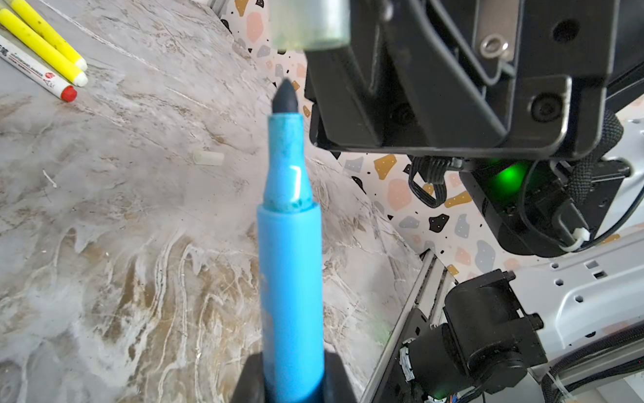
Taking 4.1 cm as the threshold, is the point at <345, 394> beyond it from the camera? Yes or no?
yes

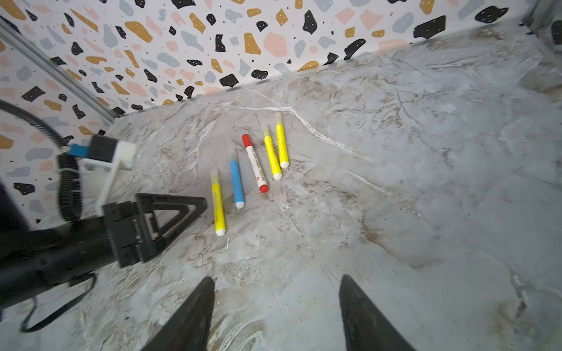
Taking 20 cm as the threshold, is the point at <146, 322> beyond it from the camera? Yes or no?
yes

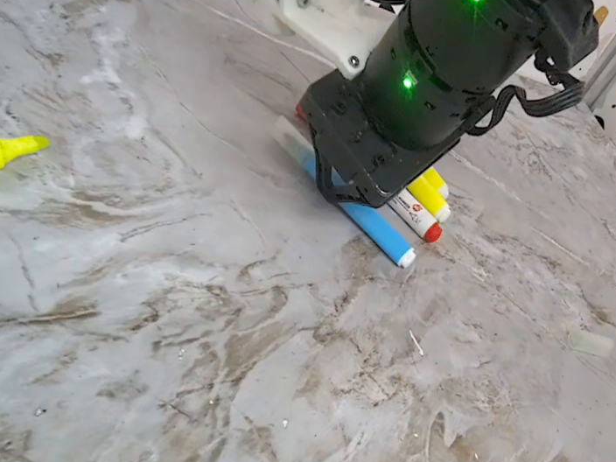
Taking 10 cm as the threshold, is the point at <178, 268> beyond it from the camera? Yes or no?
yes

